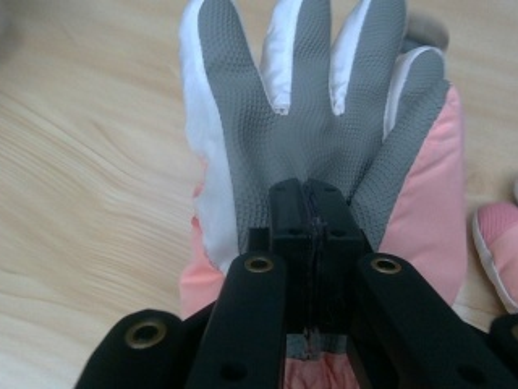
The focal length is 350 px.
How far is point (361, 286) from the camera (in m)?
0.070
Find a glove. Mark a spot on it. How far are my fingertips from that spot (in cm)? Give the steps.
Where the fingertips would meet: at (294, 214), depth ≈ 11.2 cm
Glove: at (342, 117), depth ≈ 14.2 cm
Ahead = object depth - fingertip depth = 14.2 - 11.2 = 3.0 cm
Right of the fingertips ≈ 2.2 cm
Down from the fingertips ≈ -3.7 cm
Total distance = √(ahead² + right² + down²) = √(3.0² + 2.2² + (-3.7)²) = 5.2 cm
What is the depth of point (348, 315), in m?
0.079
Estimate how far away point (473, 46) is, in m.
0.248
